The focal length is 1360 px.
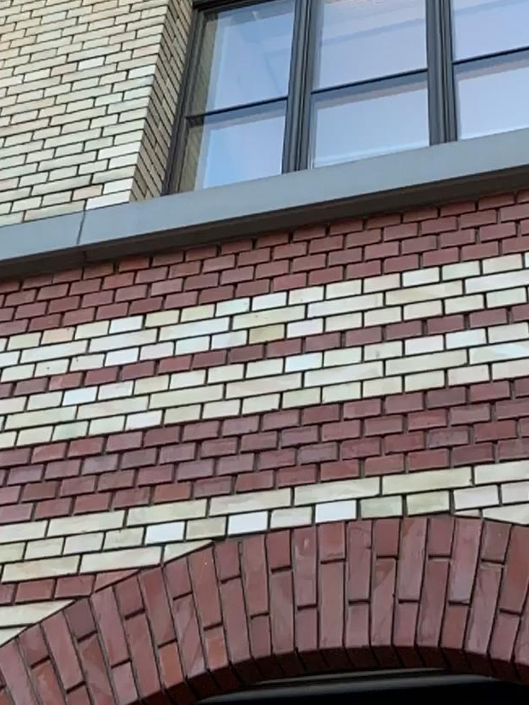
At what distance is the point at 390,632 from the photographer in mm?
3653

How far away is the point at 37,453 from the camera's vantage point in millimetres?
4405

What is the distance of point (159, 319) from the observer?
181 inches

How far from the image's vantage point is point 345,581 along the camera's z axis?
148 inches

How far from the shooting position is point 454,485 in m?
3.84

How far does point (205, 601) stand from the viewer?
386cm

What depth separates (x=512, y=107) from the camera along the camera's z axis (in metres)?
4.80

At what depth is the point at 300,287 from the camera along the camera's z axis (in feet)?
14.8

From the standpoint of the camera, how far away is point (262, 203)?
4.72 meters
